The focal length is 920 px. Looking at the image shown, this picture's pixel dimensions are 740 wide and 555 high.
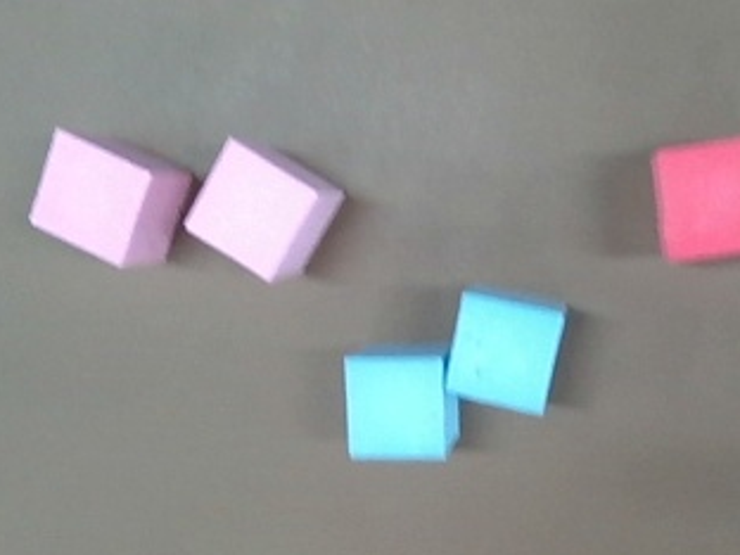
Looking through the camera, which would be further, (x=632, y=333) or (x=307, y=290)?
(x=307, y=290)

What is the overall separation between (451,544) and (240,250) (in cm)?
24.0

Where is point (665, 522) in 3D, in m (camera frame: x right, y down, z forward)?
(0.194, 0.161, 0.576)

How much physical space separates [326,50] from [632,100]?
19.3 centimetres

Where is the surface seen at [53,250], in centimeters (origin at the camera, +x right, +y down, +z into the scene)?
(-21.1, -1.6, 65.5)

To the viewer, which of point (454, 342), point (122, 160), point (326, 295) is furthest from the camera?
point (326, 295)

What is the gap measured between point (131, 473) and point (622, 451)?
34.1cm

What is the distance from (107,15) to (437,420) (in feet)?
1.099

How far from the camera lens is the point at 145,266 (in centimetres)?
64.1

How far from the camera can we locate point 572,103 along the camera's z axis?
0.569m

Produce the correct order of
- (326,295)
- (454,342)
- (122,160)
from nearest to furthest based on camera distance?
(454,342) < (122,160) < (326,295)

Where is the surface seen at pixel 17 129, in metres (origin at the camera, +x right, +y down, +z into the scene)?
(-0.229, -0.095, 0.653)

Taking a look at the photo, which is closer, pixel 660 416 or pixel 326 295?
pixel 660 416

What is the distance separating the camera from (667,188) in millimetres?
501

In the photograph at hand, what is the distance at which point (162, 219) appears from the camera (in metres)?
0.611

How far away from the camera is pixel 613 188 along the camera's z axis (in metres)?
0.568

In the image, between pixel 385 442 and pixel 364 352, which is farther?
pixel 364 352

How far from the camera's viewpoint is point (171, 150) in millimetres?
630

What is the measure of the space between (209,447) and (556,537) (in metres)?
0.245

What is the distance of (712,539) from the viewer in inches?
22.41

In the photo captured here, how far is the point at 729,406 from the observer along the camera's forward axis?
561 millimetres

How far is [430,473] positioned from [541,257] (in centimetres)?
16.2

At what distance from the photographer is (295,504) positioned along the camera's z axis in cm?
63.2
